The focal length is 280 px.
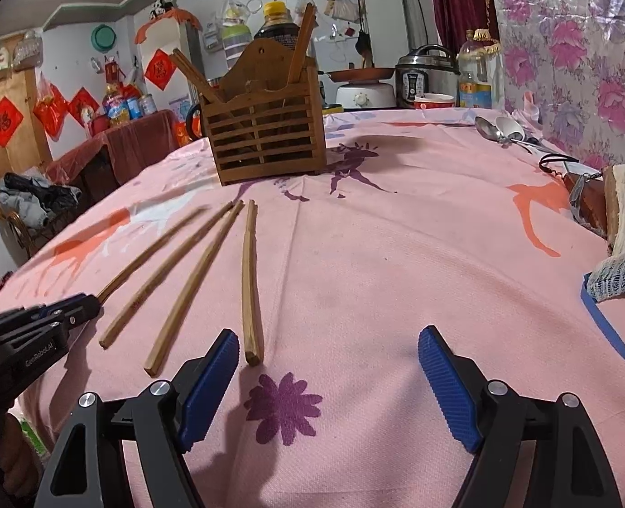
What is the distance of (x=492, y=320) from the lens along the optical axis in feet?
0.367

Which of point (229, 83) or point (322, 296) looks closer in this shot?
point (322, 296)

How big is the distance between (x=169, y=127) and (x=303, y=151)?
7.095ft

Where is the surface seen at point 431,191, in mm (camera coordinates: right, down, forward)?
(110, -58, 238)

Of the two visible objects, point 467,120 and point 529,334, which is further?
point 467,120

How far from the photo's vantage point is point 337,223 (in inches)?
8.47

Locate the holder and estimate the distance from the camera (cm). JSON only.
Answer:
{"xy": [266, 131], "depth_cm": 31.8}

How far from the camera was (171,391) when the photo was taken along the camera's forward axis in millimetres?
69

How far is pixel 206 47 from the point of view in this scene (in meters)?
2.026

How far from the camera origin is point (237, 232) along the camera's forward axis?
0.238 metres

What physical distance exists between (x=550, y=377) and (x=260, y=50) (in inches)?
17.35

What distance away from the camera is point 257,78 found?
0.324 m

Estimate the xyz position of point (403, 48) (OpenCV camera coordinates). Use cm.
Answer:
(71.8, -170.2, 173.9)

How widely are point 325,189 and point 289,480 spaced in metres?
0.253

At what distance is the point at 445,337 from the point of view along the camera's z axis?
0.368ft

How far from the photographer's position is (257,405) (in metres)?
0.101

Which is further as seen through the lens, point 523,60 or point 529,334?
point 523,60

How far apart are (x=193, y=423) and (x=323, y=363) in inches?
2.53
